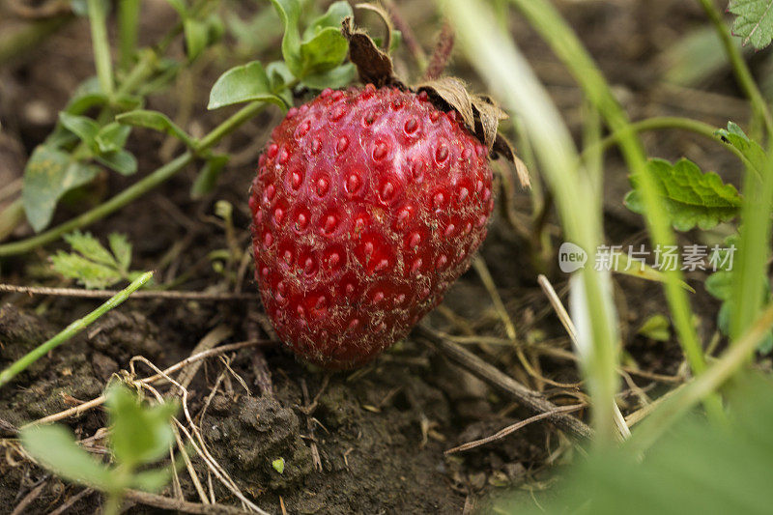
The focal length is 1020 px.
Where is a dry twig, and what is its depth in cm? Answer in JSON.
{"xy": [502, 382], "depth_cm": 12.2}
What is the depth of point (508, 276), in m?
0.15
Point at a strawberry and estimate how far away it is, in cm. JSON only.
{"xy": [365, 218], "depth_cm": 11.1}
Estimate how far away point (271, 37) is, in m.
0.16
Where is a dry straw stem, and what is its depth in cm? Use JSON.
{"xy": [150, 379], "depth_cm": 11.1}
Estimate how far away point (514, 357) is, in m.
0.14
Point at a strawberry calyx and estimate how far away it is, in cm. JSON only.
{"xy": [436, 88], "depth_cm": 11.7}
